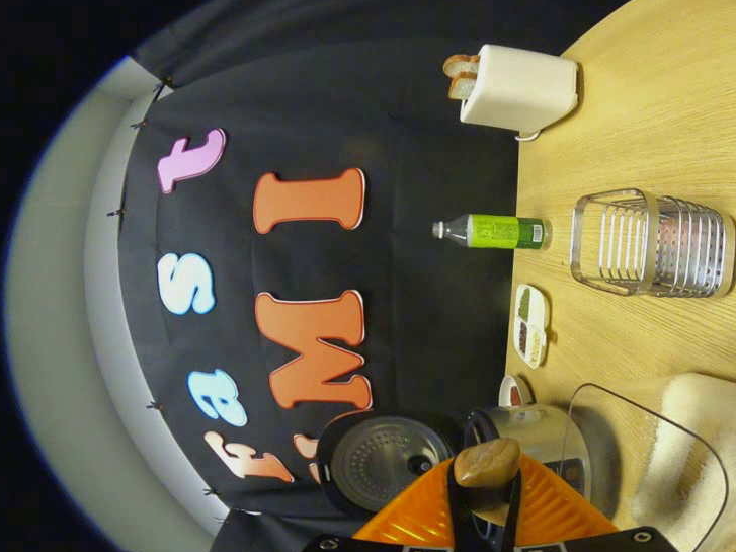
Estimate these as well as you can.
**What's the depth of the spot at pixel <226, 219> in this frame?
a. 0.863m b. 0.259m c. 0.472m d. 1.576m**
a

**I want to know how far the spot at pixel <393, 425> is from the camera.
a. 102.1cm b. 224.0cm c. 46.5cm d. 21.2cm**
c

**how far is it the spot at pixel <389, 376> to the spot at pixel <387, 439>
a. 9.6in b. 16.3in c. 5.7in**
b

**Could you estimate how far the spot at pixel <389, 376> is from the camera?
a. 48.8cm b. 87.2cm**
b

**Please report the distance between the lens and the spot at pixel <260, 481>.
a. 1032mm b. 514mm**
a

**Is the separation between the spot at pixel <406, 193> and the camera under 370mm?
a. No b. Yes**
a

